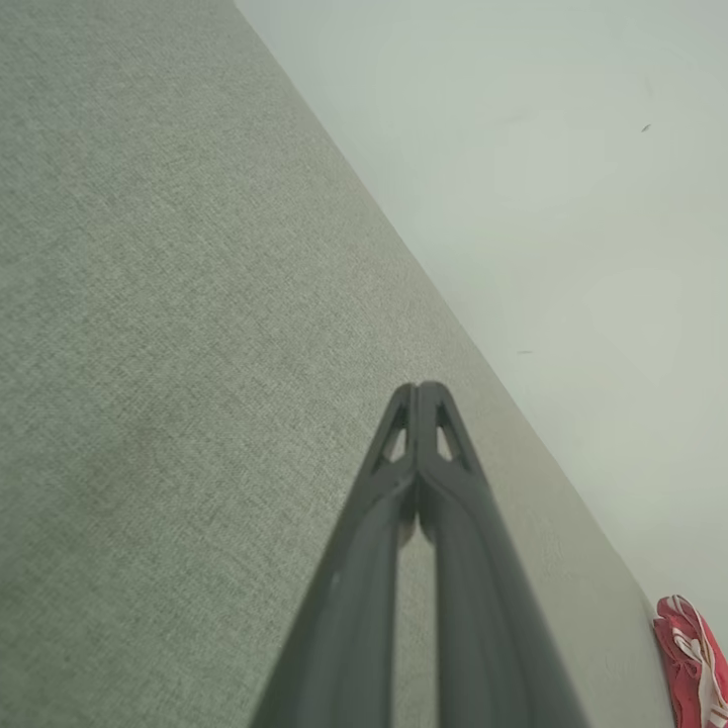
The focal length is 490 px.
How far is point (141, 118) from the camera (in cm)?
23.8
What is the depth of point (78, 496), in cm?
14.7
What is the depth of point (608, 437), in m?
0.746
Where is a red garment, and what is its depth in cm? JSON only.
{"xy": [705, 691], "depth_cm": 54.5}
